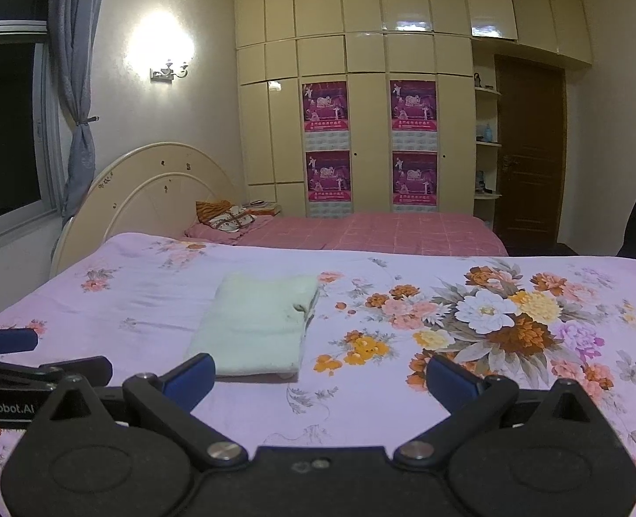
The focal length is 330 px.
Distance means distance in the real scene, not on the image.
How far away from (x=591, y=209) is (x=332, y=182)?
2.466 meters

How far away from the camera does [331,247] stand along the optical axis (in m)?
1.652

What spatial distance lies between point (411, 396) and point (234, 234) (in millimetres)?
1856

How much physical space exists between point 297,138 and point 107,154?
1665 mm

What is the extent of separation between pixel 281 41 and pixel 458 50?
4.811 feet

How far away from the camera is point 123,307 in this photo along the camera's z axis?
0.606 metres

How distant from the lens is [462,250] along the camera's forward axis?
1.526m

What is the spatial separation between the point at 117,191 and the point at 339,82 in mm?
1914

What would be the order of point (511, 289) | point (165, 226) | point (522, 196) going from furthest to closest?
1. point (522, 196)
2. point (165, 226)
3. point (511, 289)

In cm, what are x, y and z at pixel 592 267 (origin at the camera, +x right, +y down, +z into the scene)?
(72.3, 0.8, 64.2)

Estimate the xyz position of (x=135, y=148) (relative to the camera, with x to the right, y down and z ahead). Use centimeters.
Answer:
(-100.4, -62.5, 154.5)

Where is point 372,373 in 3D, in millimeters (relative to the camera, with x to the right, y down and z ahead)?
(73, 154, 418)

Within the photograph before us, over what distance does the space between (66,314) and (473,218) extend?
2.287 meters

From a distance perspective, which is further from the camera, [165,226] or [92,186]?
[165,226]

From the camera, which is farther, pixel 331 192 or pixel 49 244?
pixel 331 192

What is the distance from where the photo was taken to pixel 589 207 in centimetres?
227.6

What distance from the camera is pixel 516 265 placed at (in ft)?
2.262

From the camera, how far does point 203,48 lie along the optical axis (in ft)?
6.573

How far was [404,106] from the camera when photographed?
240.8 centimetres

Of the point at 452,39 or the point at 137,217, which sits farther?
the point at 452,39

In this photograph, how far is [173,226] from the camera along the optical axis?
1861mm

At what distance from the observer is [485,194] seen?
8.869 ft

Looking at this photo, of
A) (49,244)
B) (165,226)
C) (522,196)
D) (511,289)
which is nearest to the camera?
(511,289)
